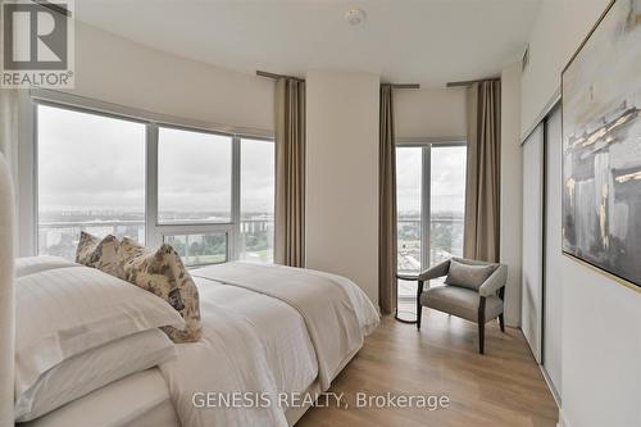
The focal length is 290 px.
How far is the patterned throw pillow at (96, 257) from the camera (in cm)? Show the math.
Opposite edges: (75, 260), (120, 260)
Actual span ≈ 23.8 cm
Span in the image = 120 − 75 = 45 px
Depth = focal length × actual span / span in the image = 290 × 23.8 / 45 = 153.4 cm
